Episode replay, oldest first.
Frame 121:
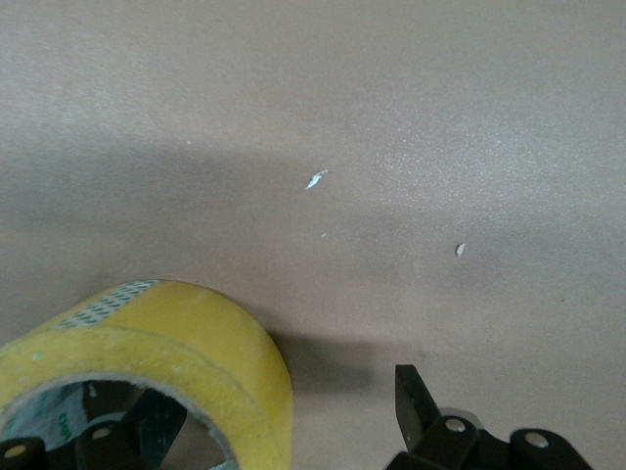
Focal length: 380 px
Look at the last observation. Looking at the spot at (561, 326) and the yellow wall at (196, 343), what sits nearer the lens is the yellow wall at (196, 343).
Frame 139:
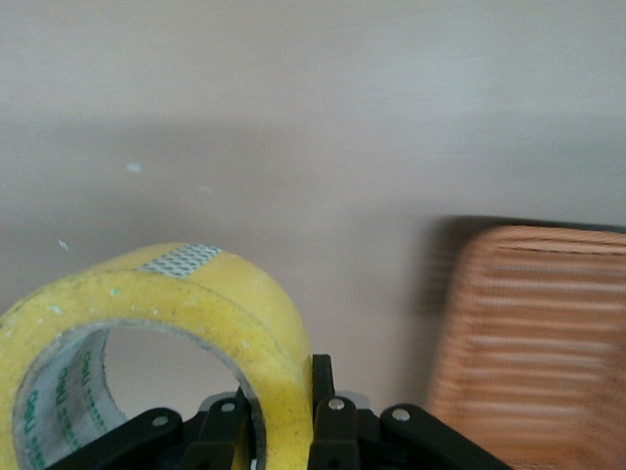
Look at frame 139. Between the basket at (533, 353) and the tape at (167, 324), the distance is 40.6 centimetres.
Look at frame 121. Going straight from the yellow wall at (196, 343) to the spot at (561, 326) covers 14.4 centimetres.
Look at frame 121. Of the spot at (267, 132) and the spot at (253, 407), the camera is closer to the spot at (253, 407).
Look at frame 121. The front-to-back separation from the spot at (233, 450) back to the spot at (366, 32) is 2.4 centimetres.
